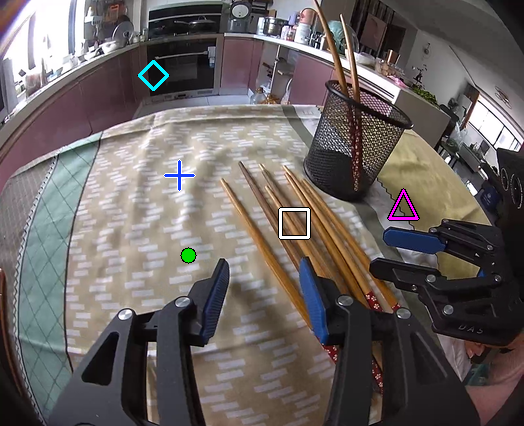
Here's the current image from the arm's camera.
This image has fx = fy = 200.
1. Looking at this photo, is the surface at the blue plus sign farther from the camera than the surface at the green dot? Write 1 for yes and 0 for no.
1
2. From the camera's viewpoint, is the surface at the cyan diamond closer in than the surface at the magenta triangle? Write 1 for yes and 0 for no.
0
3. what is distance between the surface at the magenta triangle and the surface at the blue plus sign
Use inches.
10 inches
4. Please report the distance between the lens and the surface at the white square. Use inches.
7 inches
